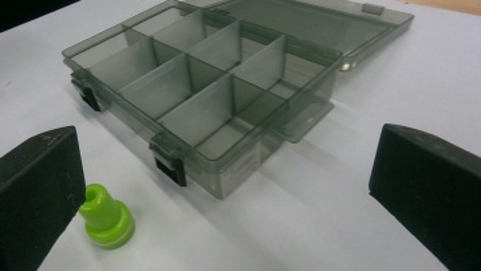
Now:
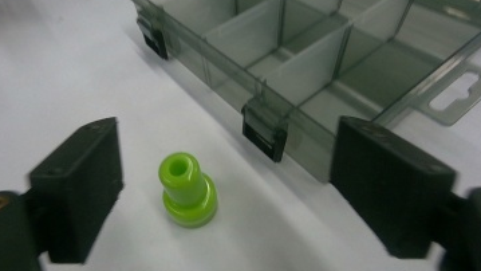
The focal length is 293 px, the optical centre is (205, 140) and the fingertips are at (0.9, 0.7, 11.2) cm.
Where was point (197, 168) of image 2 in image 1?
[106, 194]
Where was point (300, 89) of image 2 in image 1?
[202, 126]
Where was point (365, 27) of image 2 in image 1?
[246, 74]
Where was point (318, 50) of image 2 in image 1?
[207, 94]
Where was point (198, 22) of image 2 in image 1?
[123, 78]
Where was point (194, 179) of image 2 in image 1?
[103, 203]
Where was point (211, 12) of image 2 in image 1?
[135, 70]
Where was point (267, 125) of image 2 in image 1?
[165, 156]
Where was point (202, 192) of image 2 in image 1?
[116, 216]
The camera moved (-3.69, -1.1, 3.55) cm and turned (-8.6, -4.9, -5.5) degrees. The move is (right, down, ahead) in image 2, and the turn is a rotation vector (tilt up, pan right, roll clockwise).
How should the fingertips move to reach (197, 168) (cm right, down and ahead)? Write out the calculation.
In image 1: (106, 194)
Lens distortion: small
With the camera's turn undone = (106, 194) rotated by (8.6, 4.9, 5.5) degrees = (132, 141)
Parallax in x = 132 - 197 = -65 px
Pixels from centre = 132 - 205 = -73 px
Depth = (focal length · move right - pixels from centre · move ahead) / parallax = (293 · (-3.69) - (-73) · 3.55) / (-65) = (-1081.17 - (-259.15)) / (-65) = -822.02 / (-65) = 12.6 cm
Right of the camera = (x - centre x) · depth / focal length = (197 - 205) · 12.6 / 293 = -0.3 cm
Down from the camera = (y - centre y) · depth / focal length = (168 - 140) · 12.6 / 293 = 1.2 cm
From the fingertips = (right, down, depth) - fingertips = (-0.3, 1.2, 12.6) - (0.9, 0.7, 11.2) = (-1.2, 0.5, 1.4) cm
Between the fingers? maybe
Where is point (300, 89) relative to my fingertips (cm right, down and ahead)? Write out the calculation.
In image 1: (202, 126)
Lens distortion: small
With the camera's turn undone = (202, 126) rotated by (8.6, 4.9, 5.5) degrees = (231, 82)
Parallax in x = 231 - 300 = -69 px
Pixels from centre = 231 - 205 = 26 px
Depth = (focal length · move right - pixels from centre · move ahead) / parallax = (293 · (-3.69) - 26 · 3.55) / (-69) = (-1081.17 - 92.3) / (-69) = -1173.47 / (-69) = 17.0 cm
Right of the camera = (x - centre x) · depth / focal length = (300 - 205) · 17.0 / 293 = 5.5 cm
Down from the camera = (y - centre y) · depth / focal length = (89 - 140) · 17.0 / 293 = -3.0 cm
From the fingertips = (right, down, depth) - fingertips = (5.5, -3.0, 17.0) - (0.9, 0.7, 11.2) = (4.6, -3.7, 5.8) cm
Between the fingers? no
